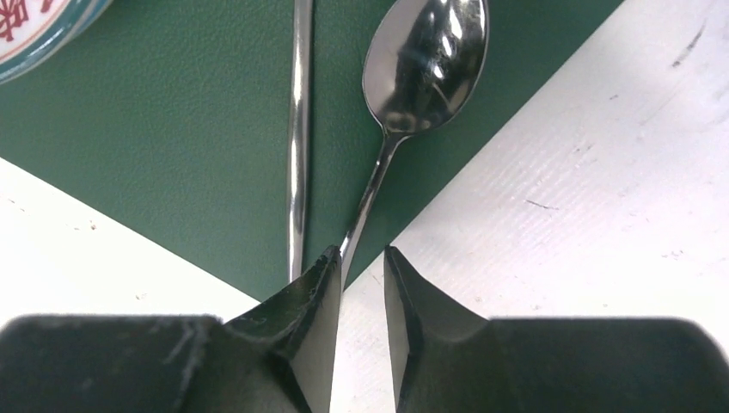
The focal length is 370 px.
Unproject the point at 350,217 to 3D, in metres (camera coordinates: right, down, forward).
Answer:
(-0.006, 0.003, 0.160)

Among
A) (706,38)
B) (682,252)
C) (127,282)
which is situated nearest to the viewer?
(706,38)

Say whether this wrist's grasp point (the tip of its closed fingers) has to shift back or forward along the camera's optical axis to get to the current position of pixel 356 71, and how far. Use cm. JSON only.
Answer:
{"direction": "back", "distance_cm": 1.9}

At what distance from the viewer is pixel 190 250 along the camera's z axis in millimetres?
176

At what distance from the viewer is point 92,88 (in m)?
0.140

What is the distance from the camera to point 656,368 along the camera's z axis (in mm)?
32

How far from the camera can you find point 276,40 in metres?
0.127

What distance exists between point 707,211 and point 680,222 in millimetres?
10

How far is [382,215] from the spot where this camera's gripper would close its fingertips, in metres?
0.020

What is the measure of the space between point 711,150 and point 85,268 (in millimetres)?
279

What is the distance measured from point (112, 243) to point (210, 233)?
5.1cm

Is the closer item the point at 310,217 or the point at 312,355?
the point at 312,355

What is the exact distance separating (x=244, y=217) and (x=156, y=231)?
45 mm

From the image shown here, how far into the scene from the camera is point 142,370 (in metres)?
0.032

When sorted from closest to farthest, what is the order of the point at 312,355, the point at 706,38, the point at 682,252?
the point at 312,355
the point at 706,38
the point at 682,252

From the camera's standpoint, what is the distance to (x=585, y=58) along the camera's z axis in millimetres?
124

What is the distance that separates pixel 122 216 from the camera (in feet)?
0.553

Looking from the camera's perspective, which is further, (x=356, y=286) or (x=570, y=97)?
(x=356, y=286)

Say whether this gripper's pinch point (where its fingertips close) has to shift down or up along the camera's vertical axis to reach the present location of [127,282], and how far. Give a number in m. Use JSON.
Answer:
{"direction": "down", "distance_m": 0.020}

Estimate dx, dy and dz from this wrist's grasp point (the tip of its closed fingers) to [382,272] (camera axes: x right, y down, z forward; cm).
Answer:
(0.9, 1.1, 2.5)

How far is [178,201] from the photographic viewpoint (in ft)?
0.533

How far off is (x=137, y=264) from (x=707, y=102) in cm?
24.7

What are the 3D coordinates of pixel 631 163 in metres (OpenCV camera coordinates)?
(0.102, -0.018, 0.140)

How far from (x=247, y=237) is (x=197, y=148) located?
0.045 meters

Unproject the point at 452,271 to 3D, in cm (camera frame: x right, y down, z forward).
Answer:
(4.0, 2.8, 17.1)

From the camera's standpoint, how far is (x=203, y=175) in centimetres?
15.6
